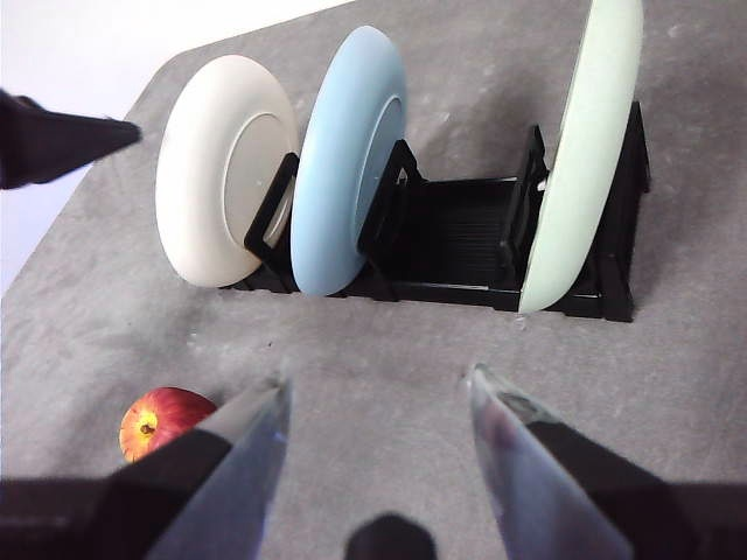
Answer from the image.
<question>you need to point at the apple at pixel (167,411) - up or down in your camera picture?</question>
<answer>down</answer>
<question>For this frame, decide whether the end effector is aligned with the plate at pixel (231,128) to within 2 inches. Return a boolean.</question>
<answer>false</answer>
<question>What is the remaining forward travel for the fingers to reach the plate at pixel (231,128)? Measure in inches.</question>
<answer>12.2 inches</answer>
<question>Find the distance between the apple at pixel (167,411) and the camera. Measure in inches.</question>
<answer>16.1 inches</answer>
